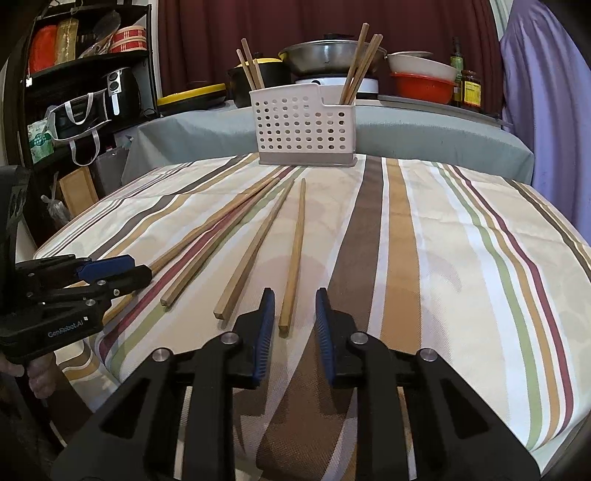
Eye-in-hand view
How far is it from the surface at (x=190, y=166) over to the white perforated holder @ (x=306, y=126)? 12.2 in
What is the Euclidean distance between the surface at (x=122, y=147) and the surface at (x=255, y=208)? 40.2 in
Can you tell how much farther the camera is from the white perforated holder @ (x=306, y=126) than from the surface at (x=255, y=208)? 3.7 in
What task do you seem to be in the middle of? It looks like chopsticks are being picked up from the table, perhaps to be put in the white basket with the others.
What depth does the camera see the surface at (x=190, y=166) at? 19.4 in
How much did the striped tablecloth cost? I can't tell the tablecloth's price from a photo.
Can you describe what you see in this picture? Black gripper jaws reach over a table with a striped cloth where several wooden chopsticks lie in front of a white perforated basket holding more of them, with another gripper at the left and cookware, shelves and curtains behind.
